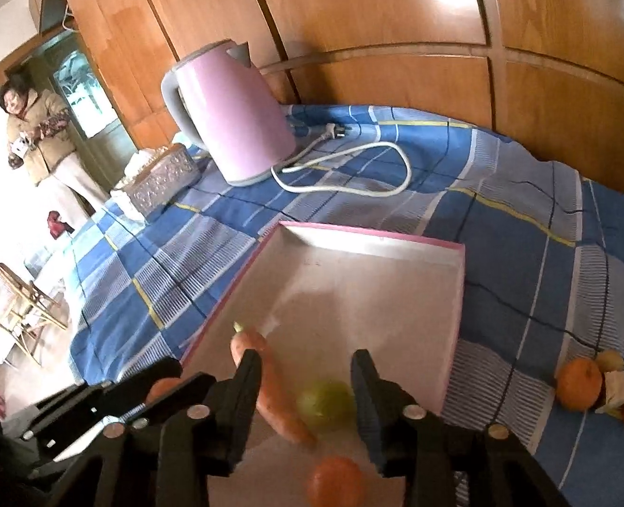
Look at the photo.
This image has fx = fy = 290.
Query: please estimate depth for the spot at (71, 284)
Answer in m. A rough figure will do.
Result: approximately 0.48 meters
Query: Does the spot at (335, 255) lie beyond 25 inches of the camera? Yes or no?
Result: no
